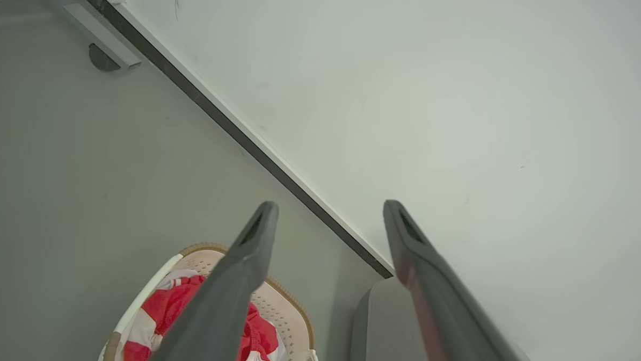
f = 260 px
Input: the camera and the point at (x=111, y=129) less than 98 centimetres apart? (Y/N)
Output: Y
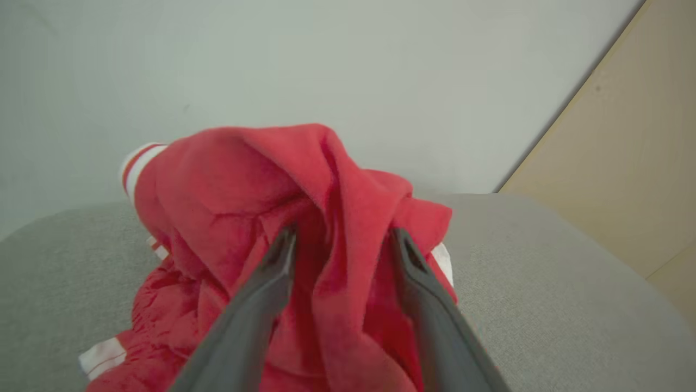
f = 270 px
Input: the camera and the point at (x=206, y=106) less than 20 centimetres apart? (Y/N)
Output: N
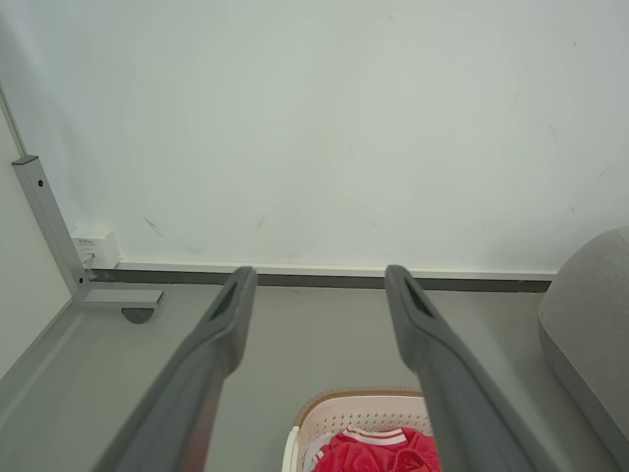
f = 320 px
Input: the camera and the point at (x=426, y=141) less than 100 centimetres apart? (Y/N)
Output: Y
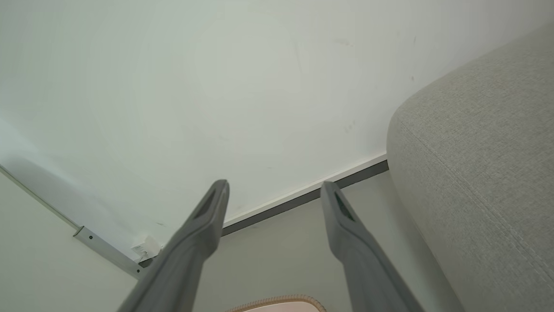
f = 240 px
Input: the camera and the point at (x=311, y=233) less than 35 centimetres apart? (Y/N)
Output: N
